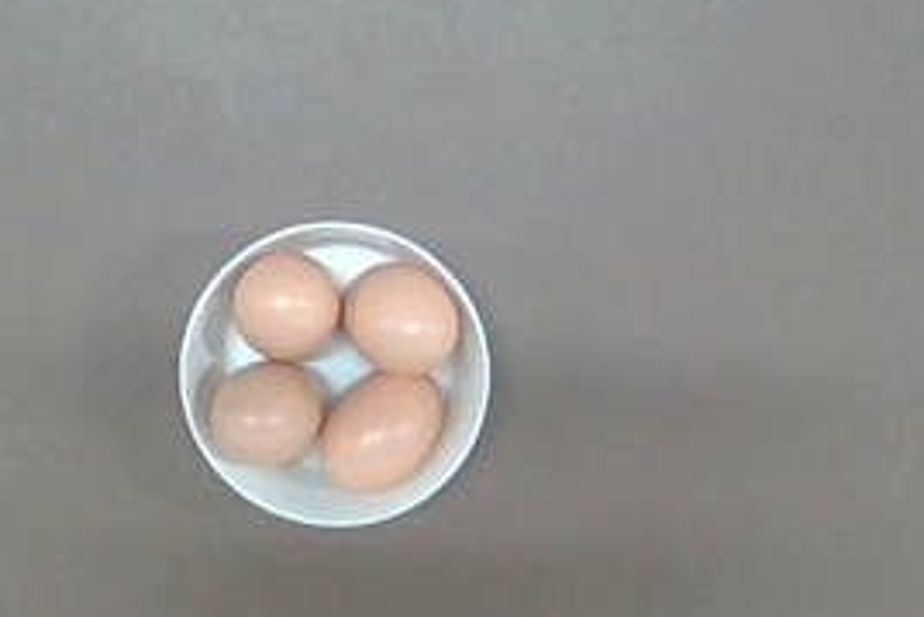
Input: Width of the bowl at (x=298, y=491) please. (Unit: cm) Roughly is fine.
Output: Around 12 centimeters.
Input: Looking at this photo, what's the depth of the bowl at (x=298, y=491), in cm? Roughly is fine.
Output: Around 53 centimeters.
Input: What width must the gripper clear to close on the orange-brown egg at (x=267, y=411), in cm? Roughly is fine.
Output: Around 4 centimeters.
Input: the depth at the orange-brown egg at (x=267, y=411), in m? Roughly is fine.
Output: Around 0.51 meters.
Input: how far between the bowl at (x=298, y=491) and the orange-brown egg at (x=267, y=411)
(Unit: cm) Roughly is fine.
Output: Around 4 centimeters.
